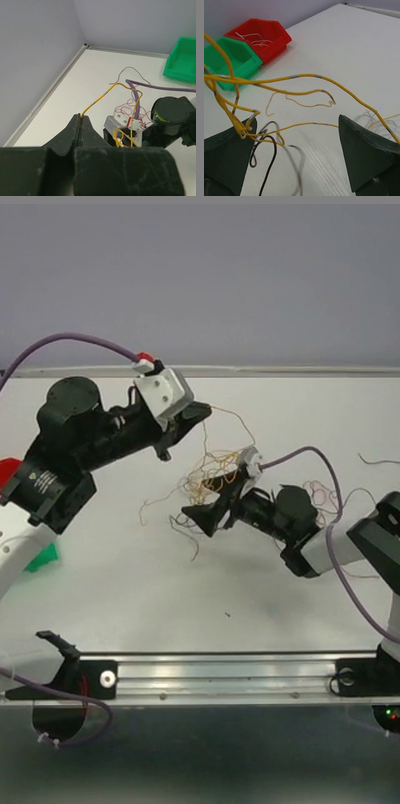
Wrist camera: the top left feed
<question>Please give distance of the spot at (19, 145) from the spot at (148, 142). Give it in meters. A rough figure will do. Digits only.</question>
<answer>0.52</answer>
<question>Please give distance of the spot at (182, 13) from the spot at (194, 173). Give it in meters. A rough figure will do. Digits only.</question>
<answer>0.56</answer>
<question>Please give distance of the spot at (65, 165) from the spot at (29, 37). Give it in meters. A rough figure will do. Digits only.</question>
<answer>0.68</answer>
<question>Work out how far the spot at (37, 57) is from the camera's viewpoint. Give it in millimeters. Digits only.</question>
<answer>678</answer>
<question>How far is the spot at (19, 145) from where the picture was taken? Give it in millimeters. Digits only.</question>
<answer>620</answer>
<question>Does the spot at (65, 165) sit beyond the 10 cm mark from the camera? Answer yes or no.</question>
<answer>no</answer>
